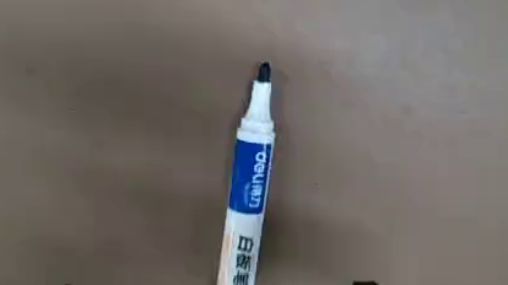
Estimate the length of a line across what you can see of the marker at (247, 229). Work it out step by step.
Actual span ≈ 1.5 cm
Edges: (224, 226), (261, 231)
Apparent span = √((261 - 224)² + (231 - 226)²) = 37 px
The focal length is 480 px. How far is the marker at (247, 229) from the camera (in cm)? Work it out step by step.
Depth = focal length × actual span / apparent span = 480 × 1.5 / 37 = 19.5 cm
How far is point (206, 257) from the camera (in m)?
0.200
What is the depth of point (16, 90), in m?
0.196
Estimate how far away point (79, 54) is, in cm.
19.2
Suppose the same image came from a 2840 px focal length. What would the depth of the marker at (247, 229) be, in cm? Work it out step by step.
Depth = focal length × actual span / apparent span = 2840 × 1.5 / 37 = 115.1 cm
